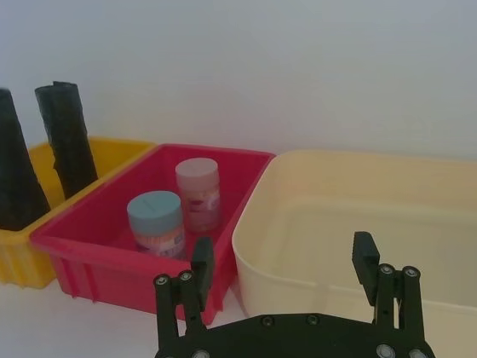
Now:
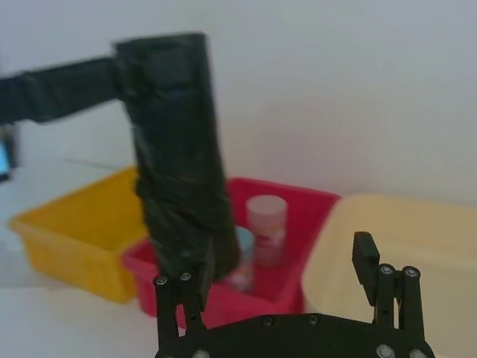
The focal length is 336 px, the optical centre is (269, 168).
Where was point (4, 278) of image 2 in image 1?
out of view
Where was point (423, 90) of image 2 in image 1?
[380, 57]
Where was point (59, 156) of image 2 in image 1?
hidden
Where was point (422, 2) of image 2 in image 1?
out of view
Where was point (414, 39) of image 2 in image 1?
[369, 3]
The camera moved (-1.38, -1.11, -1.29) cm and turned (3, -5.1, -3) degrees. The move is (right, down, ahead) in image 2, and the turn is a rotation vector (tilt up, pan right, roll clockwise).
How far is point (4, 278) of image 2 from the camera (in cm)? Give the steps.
Match in image 1: out of view, so can't triangulate
Estimated depth ≈ 37.8 cm
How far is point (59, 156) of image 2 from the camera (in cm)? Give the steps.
Match in image 1: hidden, so can't triangulate
Estimated depth ≈ 72.6 cm
